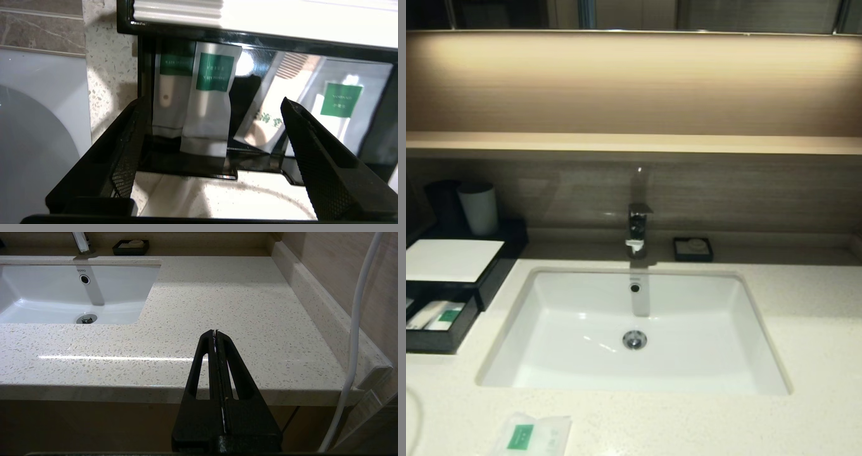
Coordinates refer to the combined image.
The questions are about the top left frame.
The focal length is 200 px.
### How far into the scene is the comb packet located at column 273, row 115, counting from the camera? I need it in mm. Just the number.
179

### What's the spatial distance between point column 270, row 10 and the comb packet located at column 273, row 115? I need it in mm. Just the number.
91

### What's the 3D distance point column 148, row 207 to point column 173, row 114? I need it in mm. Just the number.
132

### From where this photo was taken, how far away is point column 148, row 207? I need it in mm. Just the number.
239

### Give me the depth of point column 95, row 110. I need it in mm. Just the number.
201

